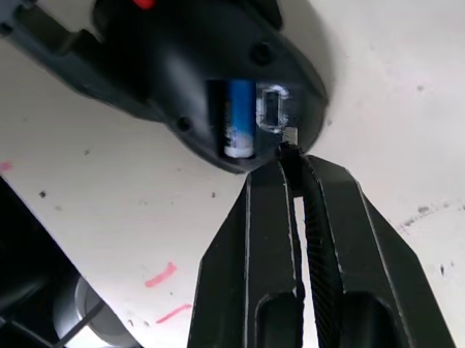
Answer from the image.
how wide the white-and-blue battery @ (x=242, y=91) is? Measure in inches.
About 0.4 in, judging by the image.

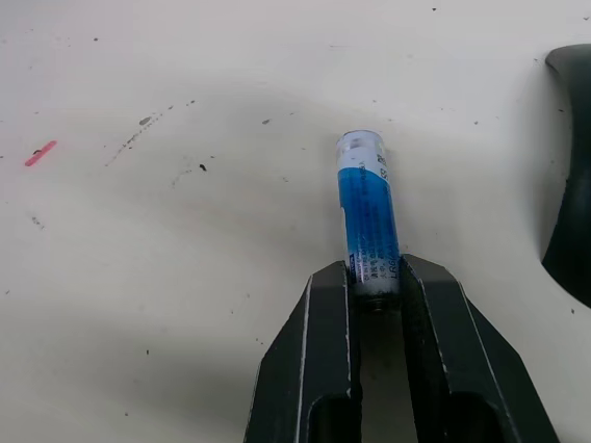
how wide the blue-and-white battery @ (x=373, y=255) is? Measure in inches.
About 0.5 in, judging by the image.

